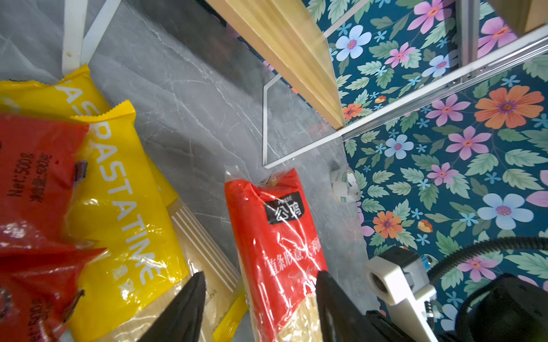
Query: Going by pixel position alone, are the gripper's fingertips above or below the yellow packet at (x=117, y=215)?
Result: below
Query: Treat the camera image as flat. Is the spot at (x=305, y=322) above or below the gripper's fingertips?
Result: below
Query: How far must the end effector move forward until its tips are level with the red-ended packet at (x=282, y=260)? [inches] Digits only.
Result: 2
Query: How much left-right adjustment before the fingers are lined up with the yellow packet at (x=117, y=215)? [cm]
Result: left 12
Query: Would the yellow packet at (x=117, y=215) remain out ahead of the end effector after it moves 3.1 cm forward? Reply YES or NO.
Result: YES
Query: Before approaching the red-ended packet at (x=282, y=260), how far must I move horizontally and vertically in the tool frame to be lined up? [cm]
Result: right 2 / down 5
